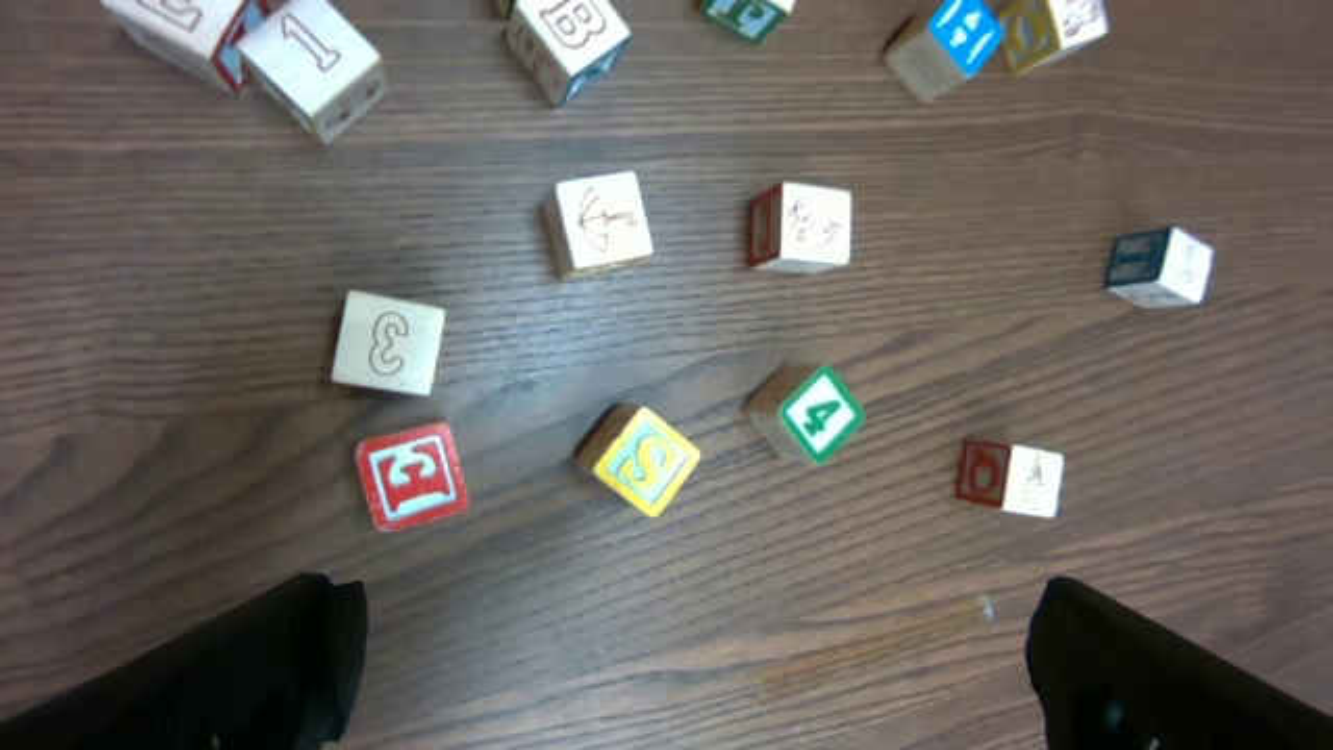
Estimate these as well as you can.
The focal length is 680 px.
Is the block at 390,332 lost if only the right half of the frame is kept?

Yes.

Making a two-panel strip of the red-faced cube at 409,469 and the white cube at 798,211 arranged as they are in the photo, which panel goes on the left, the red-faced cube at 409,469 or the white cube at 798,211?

The red-faced cube.

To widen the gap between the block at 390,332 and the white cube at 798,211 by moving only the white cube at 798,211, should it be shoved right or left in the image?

Right.

